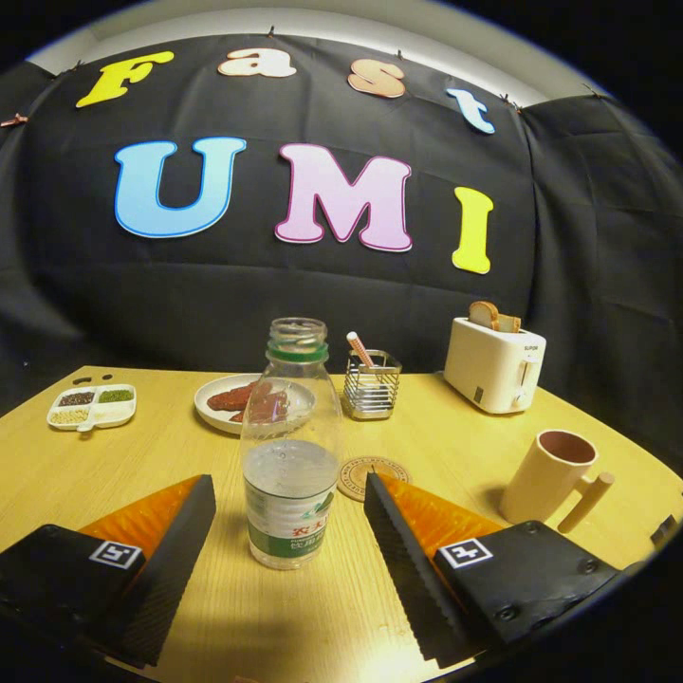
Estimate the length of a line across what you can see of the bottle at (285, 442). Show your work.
Actual span: about 5.1 cm
Edges: (240, 441), (339, 445)
Apparent span = sqrt((339 - 240)^2 + (445 - 441)^2) = 99 px
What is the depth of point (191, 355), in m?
0.693
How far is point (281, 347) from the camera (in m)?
0.144
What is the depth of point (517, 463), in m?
0.327
